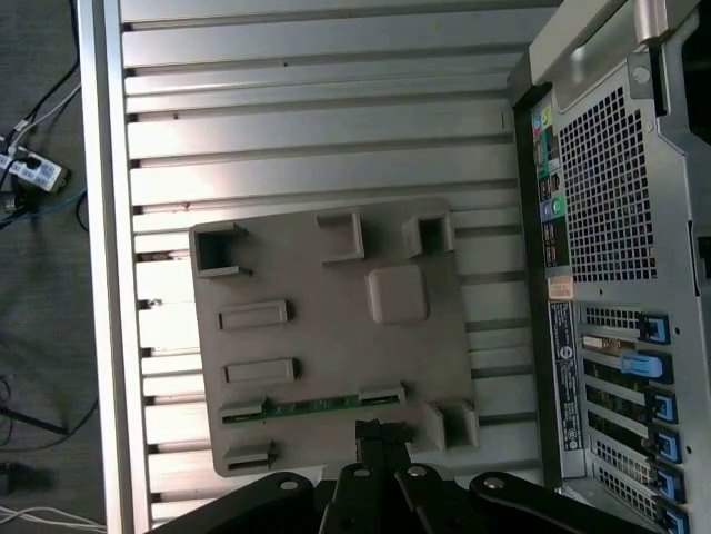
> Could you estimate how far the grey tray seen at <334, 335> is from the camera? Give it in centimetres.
about 36.0 cm
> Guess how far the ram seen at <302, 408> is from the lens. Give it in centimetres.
about 34.5 cm
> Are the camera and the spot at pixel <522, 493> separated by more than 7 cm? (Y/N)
Y
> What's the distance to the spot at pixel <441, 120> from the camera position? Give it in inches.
about 14.8 in
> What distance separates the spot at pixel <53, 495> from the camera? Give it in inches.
about 45.6 in
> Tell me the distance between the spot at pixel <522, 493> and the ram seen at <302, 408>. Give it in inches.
about 10.1 in
